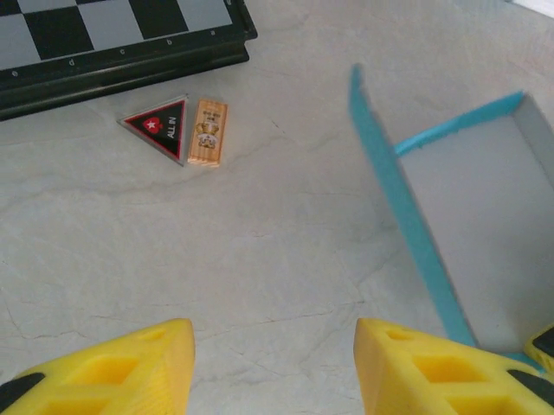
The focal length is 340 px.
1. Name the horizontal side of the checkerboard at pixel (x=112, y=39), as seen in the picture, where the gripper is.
Right
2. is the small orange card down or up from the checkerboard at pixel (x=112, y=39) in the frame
Down
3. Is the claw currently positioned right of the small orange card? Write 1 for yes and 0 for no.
1
